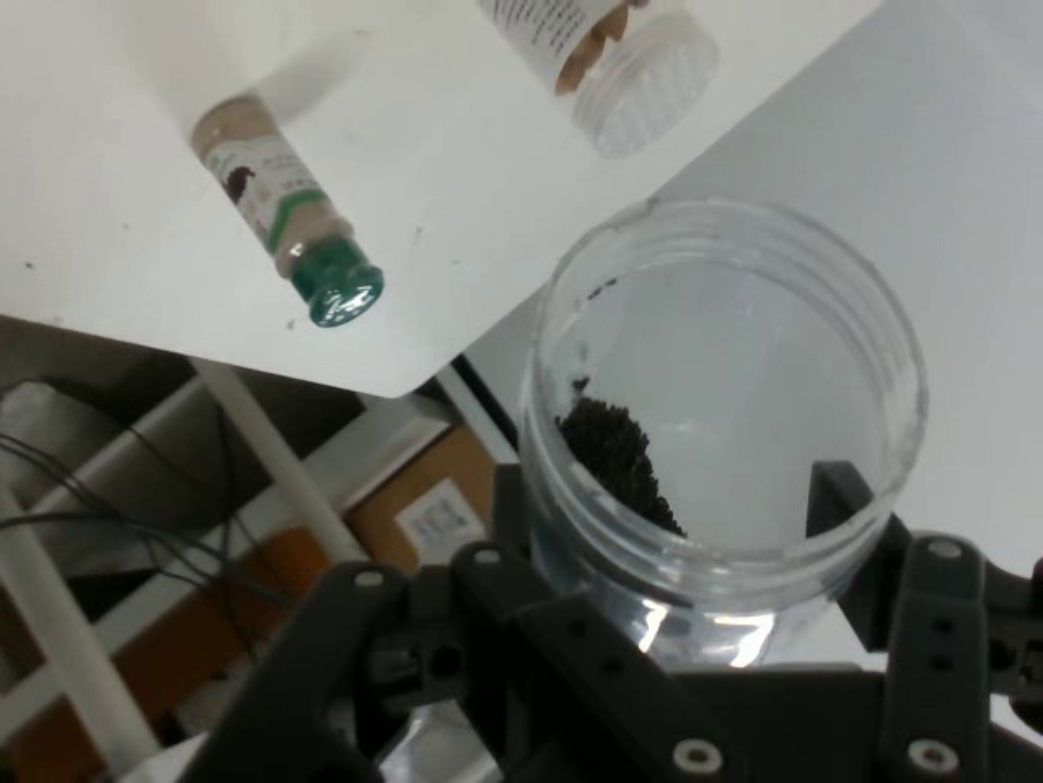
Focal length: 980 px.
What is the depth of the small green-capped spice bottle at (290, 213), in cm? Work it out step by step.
Actual size ≈ 10.8 cm
Endpoints: (217, 108), (360, 314)
Apparent size = sqrt((360 - 217)^2 + (314 - 108)^2) = 251 px
Distance = focal length * actual size / apparent size = 980 * 10.8 / 251 = 42.2 cm
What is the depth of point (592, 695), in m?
0.102
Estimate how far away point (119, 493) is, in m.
1.432
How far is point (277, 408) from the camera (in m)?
1.476
